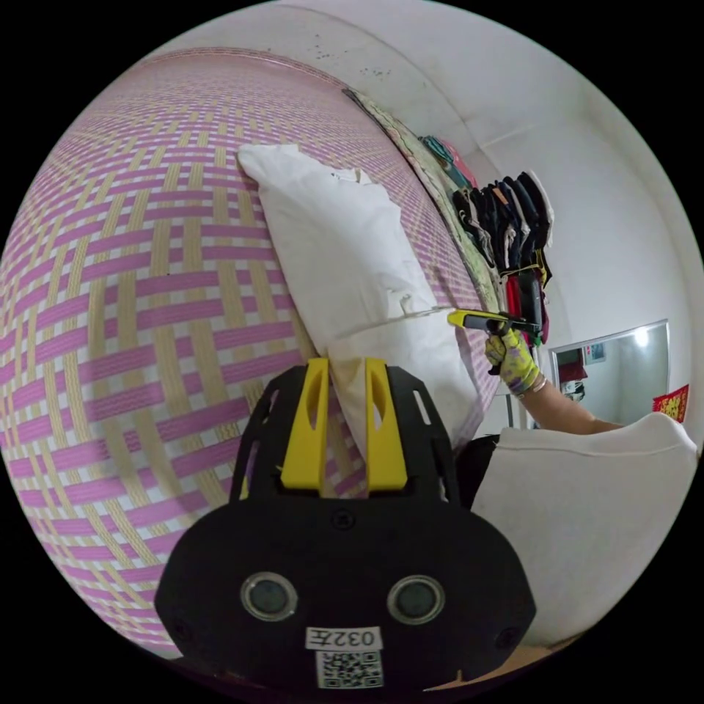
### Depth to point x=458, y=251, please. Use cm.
Point x=458, y=251 sits about 65.9 cm away.

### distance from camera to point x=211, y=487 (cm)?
10.6 cm, roughly.

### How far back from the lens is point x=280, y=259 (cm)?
Maybe 17.9 cm.

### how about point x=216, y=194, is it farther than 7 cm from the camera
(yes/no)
Yes.

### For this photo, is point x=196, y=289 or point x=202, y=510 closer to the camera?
Point x=202, y=510 is closer.

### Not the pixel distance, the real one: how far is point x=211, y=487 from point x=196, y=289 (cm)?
Looks like 14.6 cm.

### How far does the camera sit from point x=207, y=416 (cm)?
11.8 cm or so.

